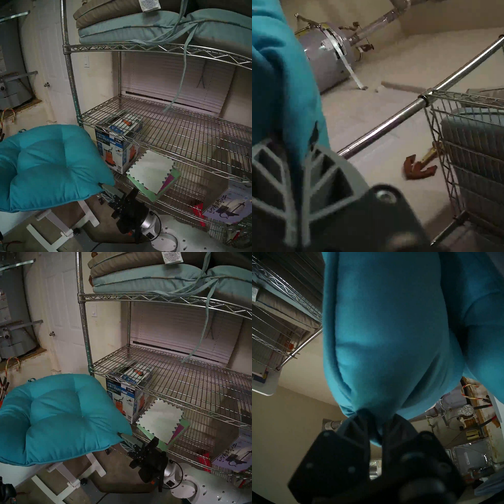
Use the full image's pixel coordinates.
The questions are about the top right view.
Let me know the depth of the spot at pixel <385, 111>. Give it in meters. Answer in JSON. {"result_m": 1.88}
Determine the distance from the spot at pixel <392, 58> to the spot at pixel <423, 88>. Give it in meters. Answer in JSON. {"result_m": 0.91}
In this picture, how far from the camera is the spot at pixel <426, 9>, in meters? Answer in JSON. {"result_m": 2.86}
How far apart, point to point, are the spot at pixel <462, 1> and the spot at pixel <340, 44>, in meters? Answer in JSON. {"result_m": 1.30}
